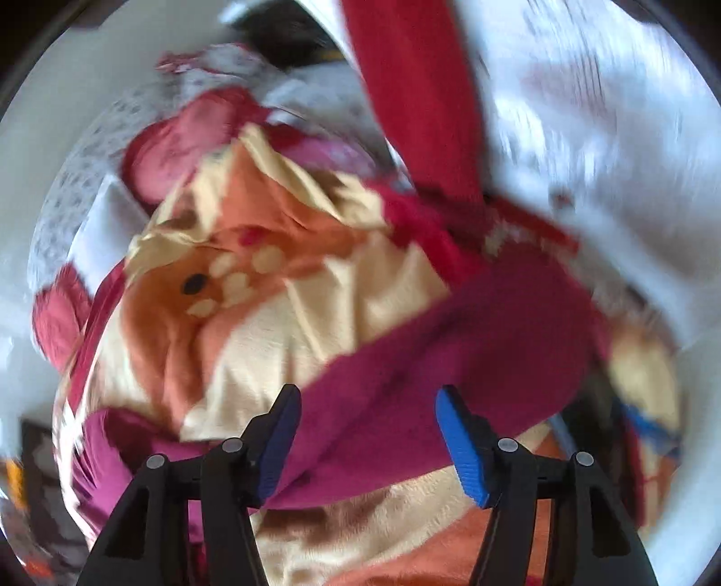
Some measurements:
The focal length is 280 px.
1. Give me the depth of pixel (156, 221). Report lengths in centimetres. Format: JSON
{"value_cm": 37.2}
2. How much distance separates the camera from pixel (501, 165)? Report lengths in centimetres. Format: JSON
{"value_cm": 17.9}
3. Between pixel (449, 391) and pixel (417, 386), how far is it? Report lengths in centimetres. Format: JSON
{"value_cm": 3.6}
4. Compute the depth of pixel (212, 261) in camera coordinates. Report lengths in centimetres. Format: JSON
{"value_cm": 30.3}
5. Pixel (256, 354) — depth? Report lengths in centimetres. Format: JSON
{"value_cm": 18.1}
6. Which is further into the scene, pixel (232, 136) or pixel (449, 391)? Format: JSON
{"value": "pixel (232, 136)"}
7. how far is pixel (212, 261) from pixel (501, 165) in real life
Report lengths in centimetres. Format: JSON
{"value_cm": 32.6}
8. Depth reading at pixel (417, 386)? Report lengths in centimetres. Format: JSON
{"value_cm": 14.0}
